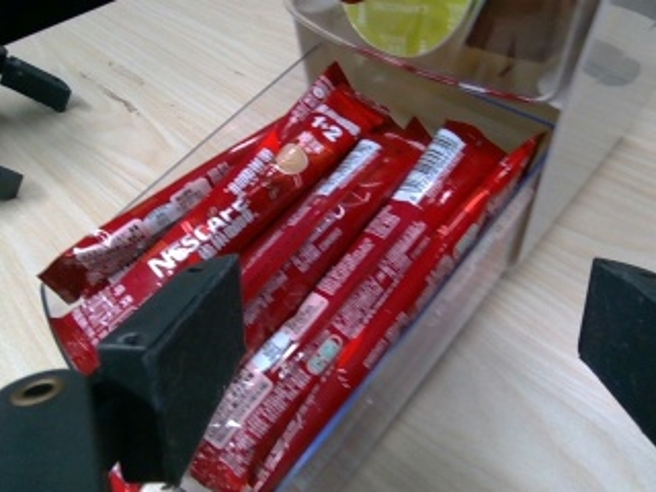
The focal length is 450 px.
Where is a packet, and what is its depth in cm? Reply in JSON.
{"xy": [292, 162], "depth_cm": 17.2}
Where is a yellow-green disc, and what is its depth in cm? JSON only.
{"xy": [402, 25], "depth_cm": 14.9}
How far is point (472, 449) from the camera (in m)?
0.174
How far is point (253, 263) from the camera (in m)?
0.138
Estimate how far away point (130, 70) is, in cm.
37.6
